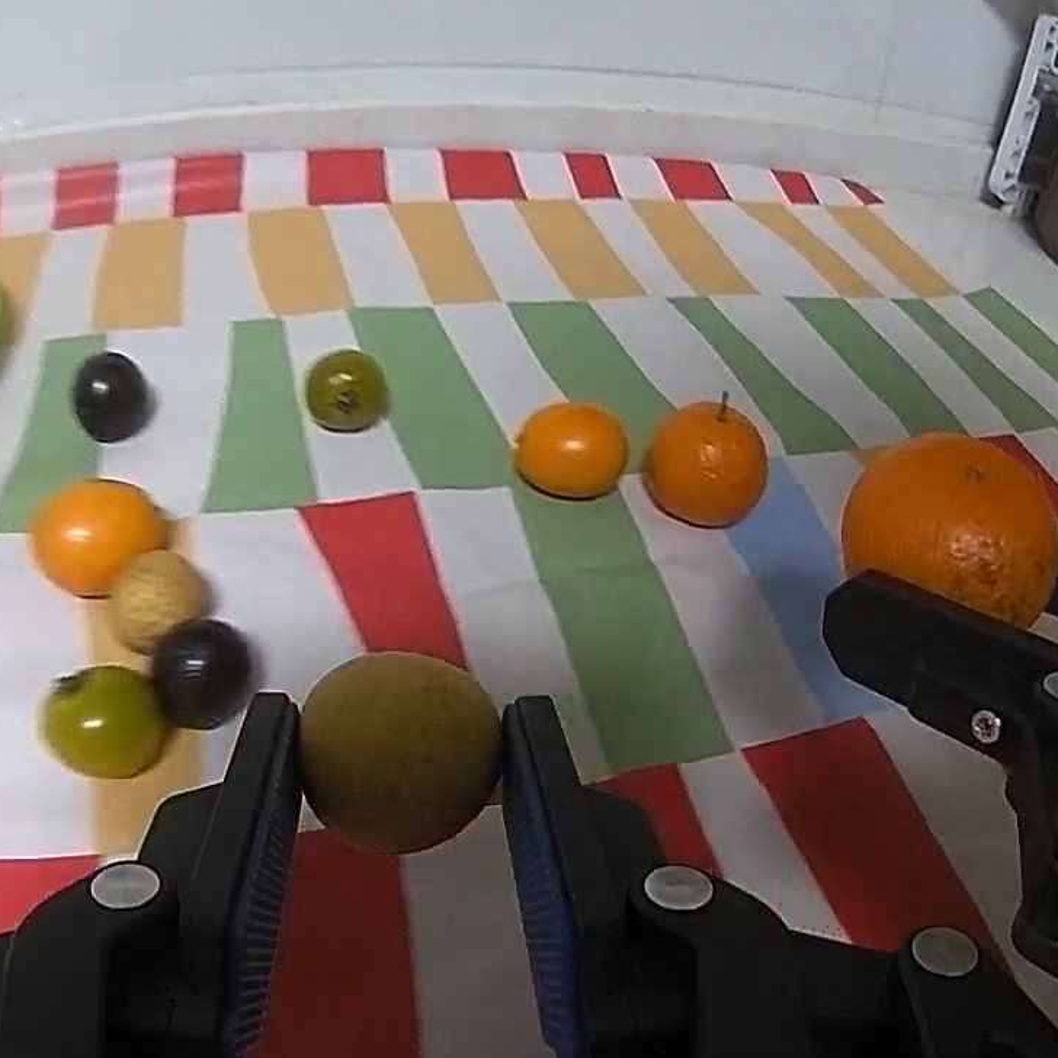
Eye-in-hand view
**Judging by the image, how wide do you think the tan fruit at x=397, y=737 is?**
25 mm

